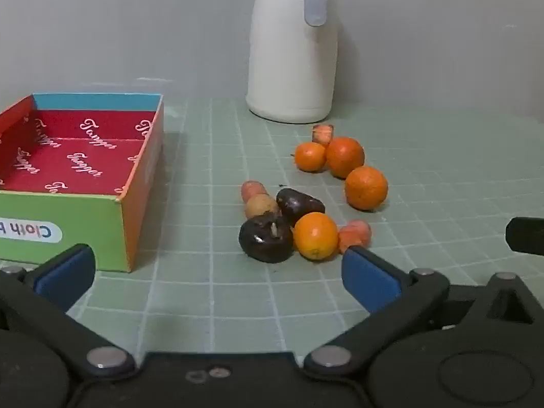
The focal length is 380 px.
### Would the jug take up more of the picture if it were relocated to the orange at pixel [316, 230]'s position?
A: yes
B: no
A

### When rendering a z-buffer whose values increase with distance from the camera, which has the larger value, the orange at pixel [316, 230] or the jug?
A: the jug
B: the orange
A

